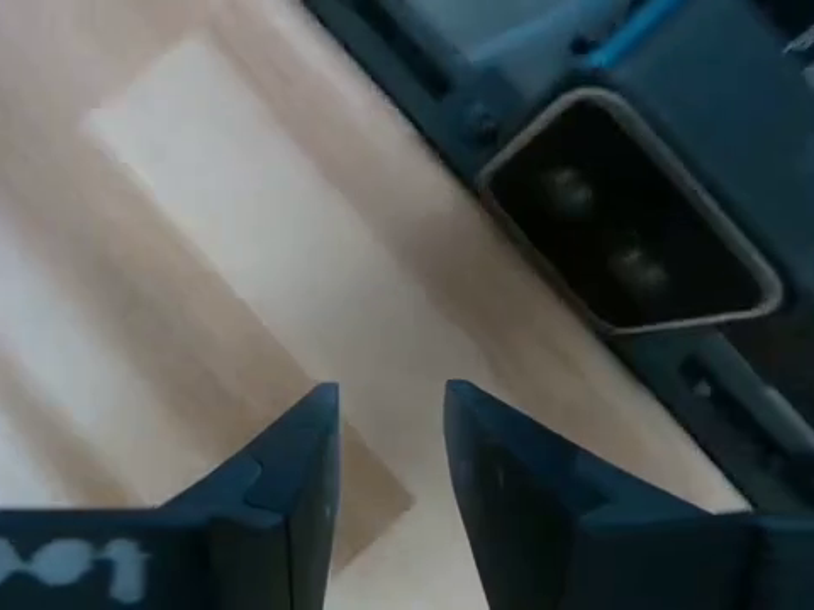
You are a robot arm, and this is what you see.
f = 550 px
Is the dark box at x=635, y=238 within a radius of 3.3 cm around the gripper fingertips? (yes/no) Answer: no
